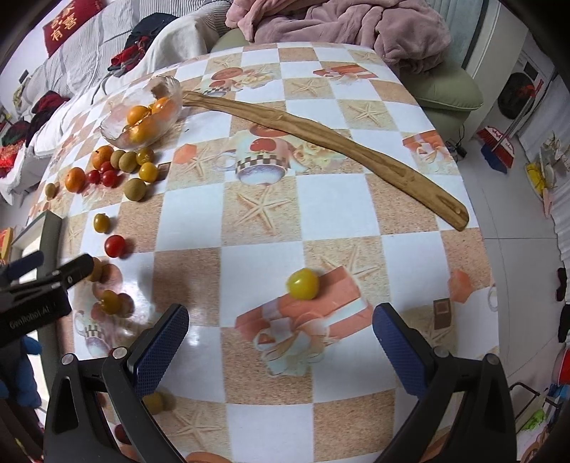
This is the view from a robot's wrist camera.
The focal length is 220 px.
Between the long wooden stick seen at column 321, row 135 and the lone yellow tomato seen at column 303, row 283, the lens is nearest to the lone yellow tomato.
The Euclidean distance from the long wooden stick seen at column 321, row 135 to point column 192, row 399 measures 26.7 centimetres.
The estimated depth of point column 173, row 363 from the camera is 14.5 centimetres.
Point column 294, row 154 sits deeper in the scene than point column 172, row 256, by 2.7 centimetres.
Point column 322, row 262 has a depth from the camera of 16.6 centimetres.
The camera sees point column 185, row 319 at a depth of 10.5 centimetres.
The distance between the lens and point column 347, row 243 is 17.0 centimetres.
Looking through the camera, point column 192, row 399 is about 13.4 centimetres away.
